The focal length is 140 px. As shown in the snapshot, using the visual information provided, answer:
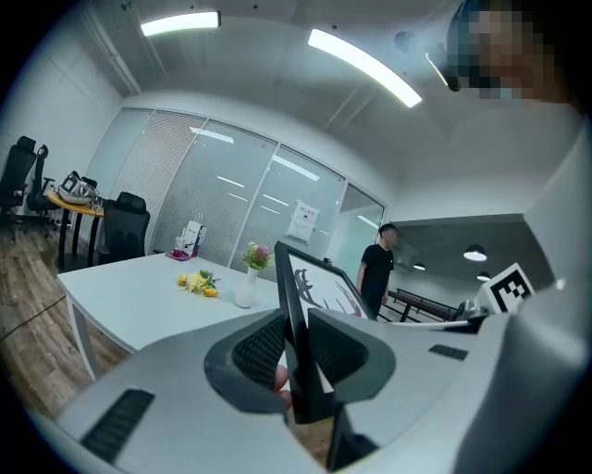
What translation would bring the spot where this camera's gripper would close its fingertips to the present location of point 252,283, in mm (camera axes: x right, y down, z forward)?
(-216, 166, 539)

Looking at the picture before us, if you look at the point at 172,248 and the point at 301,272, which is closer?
the point at 301,272

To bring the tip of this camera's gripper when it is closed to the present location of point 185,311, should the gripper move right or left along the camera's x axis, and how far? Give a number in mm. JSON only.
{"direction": "left", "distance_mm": 419}

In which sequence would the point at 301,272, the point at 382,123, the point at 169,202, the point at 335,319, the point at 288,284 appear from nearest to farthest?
the point at 335,319 → the point at 288,284 → the point at 301,272 → the point at 169,202 → the point at 382,123

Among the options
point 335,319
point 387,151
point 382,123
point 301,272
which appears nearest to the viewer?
point 335,319

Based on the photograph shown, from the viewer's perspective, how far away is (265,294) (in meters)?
0.899

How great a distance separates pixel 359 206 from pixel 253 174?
1822 mm

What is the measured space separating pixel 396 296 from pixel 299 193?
2.016m

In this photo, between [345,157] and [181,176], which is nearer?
[181,176]

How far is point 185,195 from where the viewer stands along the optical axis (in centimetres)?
147.4

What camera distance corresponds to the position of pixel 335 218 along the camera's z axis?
198.7cm

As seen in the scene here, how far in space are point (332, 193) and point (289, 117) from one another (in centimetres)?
144.7

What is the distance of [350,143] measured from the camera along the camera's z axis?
2.060 m

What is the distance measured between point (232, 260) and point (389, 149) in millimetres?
3509

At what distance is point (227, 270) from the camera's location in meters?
1.081

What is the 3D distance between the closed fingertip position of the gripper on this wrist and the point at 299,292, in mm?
25

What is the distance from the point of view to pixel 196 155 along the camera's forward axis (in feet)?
4.901

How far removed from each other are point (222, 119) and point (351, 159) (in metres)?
2.137

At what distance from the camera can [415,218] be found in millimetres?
1811

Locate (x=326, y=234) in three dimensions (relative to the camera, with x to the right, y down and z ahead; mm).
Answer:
(438, -62, 1957)

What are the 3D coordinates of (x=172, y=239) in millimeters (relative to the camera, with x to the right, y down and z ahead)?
(-1569, 3, 1439)

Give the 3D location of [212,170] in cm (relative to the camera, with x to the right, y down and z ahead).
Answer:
(-108.7, -89.5, 155.8)

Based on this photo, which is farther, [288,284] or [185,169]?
[185,169]

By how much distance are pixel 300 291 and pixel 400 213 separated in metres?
2.771

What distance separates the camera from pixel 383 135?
2081 mm

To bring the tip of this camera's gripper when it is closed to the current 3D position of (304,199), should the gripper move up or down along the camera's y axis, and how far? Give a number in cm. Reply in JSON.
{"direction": "up", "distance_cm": 59.8}

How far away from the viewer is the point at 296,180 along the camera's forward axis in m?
1.837
